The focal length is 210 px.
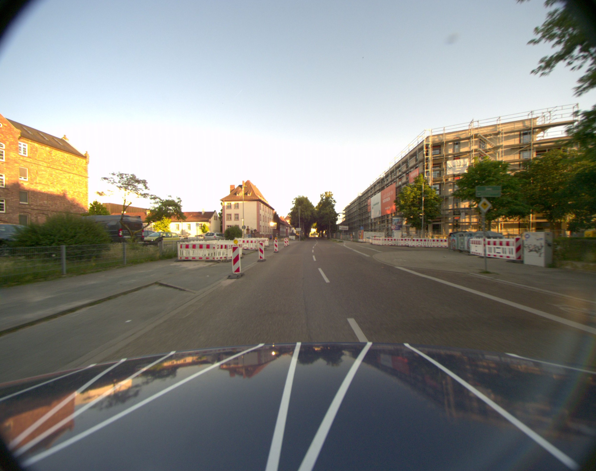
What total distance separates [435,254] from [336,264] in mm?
9331

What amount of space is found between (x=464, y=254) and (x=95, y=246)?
2219 cm

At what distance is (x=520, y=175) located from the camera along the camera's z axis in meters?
25.1

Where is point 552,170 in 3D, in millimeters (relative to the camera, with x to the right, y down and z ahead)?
(27999, -7438, 23101)

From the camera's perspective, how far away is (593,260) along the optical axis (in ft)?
25.0

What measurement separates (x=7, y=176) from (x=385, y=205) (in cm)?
6592

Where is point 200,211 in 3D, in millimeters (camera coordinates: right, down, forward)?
(-30643, -8132, 65019)

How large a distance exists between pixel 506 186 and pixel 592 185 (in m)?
6.26

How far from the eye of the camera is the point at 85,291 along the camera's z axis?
6.30 meters

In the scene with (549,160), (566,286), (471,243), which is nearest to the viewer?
(566,286)

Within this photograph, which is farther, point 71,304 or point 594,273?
point 594,273

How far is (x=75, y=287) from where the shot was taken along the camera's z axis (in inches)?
267

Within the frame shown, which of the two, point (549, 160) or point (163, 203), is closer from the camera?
point (163, 203)

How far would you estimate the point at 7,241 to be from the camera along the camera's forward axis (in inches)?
383

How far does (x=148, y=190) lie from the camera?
491 inches

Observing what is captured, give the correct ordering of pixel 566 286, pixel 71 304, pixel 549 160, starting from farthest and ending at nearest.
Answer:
pixel 549 160, pixel 566 286, pixel 71 304

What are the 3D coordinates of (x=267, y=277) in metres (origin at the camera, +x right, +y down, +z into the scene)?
(-1.29, 1.62, 8.63)

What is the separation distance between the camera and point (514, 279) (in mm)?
7267

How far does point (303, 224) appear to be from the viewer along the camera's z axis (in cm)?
7186

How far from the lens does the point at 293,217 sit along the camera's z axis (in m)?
69.3

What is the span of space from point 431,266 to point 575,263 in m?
4.72

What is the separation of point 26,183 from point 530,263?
198ft

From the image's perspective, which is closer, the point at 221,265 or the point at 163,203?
the point at 221,265
